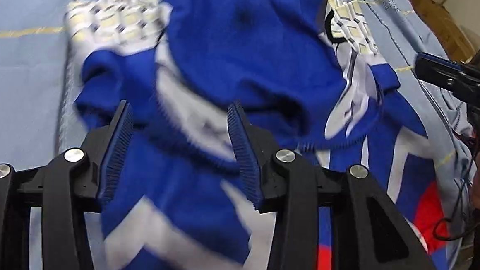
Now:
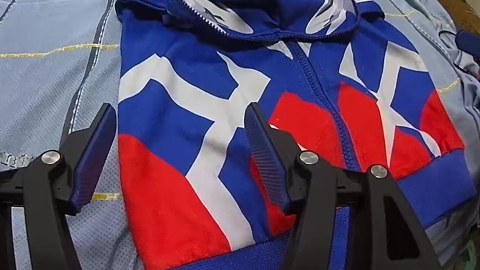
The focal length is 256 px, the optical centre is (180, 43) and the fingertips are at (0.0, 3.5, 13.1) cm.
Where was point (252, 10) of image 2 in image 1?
[266, 115]
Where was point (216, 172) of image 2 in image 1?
out of view
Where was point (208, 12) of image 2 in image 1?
[209, 126]
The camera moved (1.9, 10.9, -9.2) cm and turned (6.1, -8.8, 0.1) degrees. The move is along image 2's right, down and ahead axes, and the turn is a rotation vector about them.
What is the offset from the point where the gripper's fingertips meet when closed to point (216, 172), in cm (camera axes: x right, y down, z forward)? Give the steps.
In image 1: out of view, so can't triangulate
Depth ~ 13.9 cm
Right of the camera ~ 2.1 cm
Down from the camera ~ 7.7 cm
Offset = (right, down, depth) - fingertips = (2.1, 7.7, 13.9) - (0.0, 3.5, 13.1) = (2.1, 4.2, 0.8) cm
Between the fingers? no
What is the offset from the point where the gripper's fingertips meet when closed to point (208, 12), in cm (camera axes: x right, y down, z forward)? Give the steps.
In image 1: (209, 126)
Lens distortion: small
Without the rotation = (209, 126) rotated by (-6.1, 8.8, -0.1) degrees = (252, 160)
Shift in y = 160 - 12 = 148 px
Pixels from centre = 160 - 43 = 117 px
Depth = (focal length * move down - pixels from centre * move ahead) / shift = (256 * 10.9 - 117 * (-9.2)) / 148 = (2790.4 - (-1076.4)) / 148 = 3866.8 / 148 = 26.1 cm
Right of the camera = (x - centre x) * depth / focal length = (208 - 180) * 26.1 / 256 = 2.9 cm
Down from the camera = (y - centre y) * depth / focal length = (12 - 43) * 26.1 / 256 = -3.2 cm
Offset = (right, down, depth) - fingertips = (2.9, -3.2, 26.1) - (0.0, 3.5, 13.1) = (2.9, -6.7, 13.0) cm
Between the fingers? no
